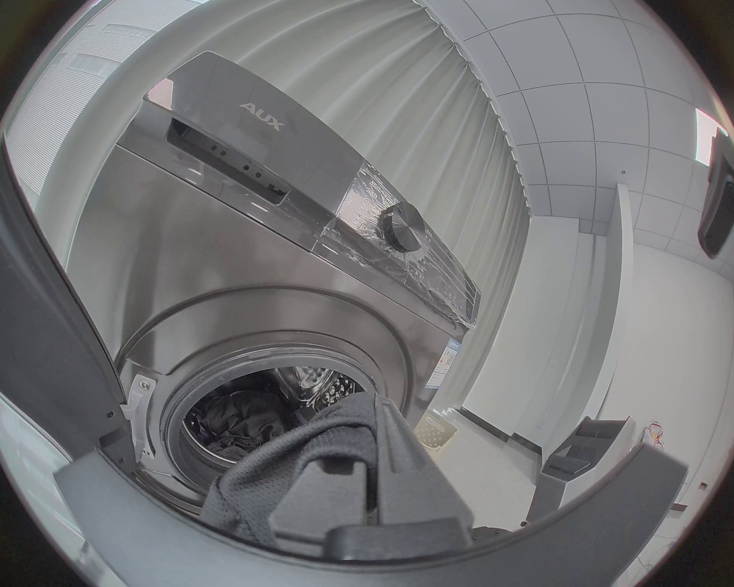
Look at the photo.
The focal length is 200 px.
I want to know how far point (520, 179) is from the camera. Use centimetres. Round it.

190 cm

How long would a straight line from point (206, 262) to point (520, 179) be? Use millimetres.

3057 mm

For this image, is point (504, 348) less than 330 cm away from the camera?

yes

